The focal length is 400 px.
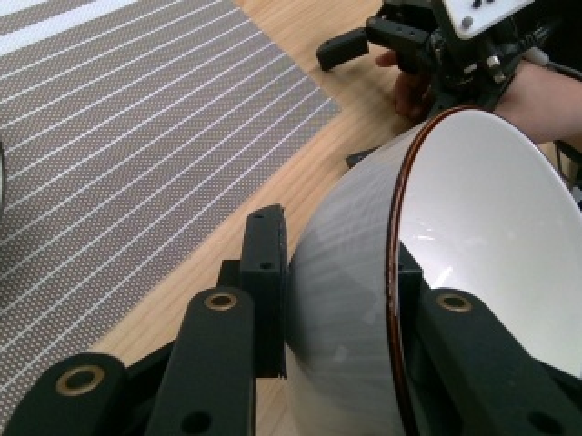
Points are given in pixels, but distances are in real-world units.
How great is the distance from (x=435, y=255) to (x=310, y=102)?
174 millimetres

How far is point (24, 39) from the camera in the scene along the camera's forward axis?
22.2cm

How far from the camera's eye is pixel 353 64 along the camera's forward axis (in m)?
0.34

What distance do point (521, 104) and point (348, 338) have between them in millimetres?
280

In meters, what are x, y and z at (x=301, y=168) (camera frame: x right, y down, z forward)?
(0.007, -0.035, 0.275)

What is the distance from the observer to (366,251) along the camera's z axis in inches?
3.04

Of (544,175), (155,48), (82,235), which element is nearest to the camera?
(544,175)

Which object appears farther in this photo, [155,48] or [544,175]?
[155,48]

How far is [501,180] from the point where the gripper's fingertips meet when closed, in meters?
0.10

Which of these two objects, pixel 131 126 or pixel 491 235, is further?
pixel 131 126

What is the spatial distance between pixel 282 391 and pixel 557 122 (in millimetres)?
272

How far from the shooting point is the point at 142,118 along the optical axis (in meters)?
0.24

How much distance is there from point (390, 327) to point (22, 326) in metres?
0.17

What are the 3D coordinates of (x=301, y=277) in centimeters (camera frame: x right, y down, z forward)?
(0.2, 1.4, 9.1)

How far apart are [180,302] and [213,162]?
8.9 cm

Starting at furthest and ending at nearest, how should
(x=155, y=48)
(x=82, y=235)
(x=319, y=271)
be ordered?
(x=155, y=48), (x=82, y=235), (x=319, y=271)

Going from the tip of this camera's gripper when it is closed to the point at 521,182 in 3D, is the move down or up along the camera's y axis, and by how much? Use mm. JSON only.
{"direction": "up", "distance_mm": 22}

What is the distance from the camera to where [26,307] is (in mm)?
175

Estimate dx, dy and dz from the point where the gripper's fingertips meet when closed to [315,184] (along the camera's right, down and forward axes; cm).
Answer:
(1.1, -3.1, 16.2)

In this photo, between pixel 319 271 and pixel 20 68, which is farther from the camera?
pixel 20 68

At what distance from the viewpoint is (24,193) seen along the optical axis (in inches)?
7.58

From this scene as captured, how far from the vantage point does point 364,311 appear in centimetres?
7.3

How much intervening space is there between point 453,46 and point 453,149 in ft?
0.40

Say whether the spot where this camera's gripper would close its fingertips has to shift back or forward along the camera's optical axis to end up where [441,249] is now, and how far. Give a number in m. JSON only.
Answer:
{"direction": "forward", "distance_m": 0.059}

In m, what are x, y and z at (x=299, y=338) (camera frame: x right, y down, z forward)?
(0.002, 0.027, 0.087)

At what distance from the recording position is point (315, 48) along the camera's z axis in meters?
0.33

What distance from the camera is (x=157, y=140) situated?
235 millimetres
